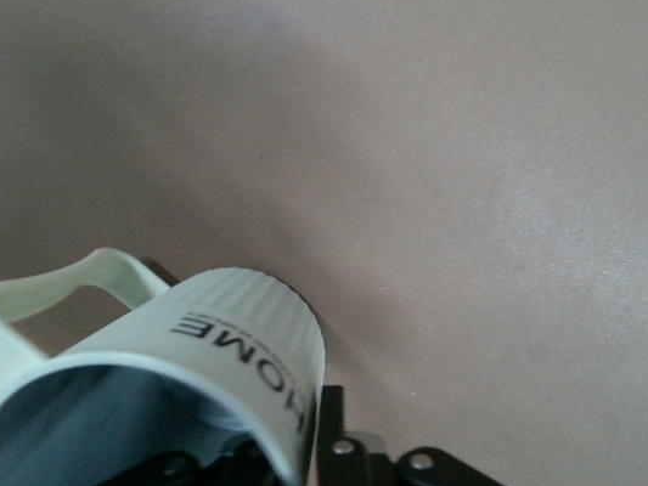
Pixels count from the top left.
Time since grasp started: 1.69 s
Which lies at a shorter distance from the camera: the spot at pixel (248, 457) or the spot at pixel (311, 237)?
spot at pixel (248, 457)
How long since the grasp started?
The grasp started 1.69 s ago.
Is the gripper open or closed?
Partly open, around the mug's wall
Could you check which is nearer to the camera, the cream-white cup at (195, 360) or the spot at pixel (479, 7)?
cream-white cup at (195, 360)
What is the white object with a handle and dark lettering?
A white mug
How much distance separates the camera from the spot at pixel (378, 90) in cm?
18.0
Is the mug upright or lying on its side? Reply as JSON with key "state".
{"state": "lying on its side"}
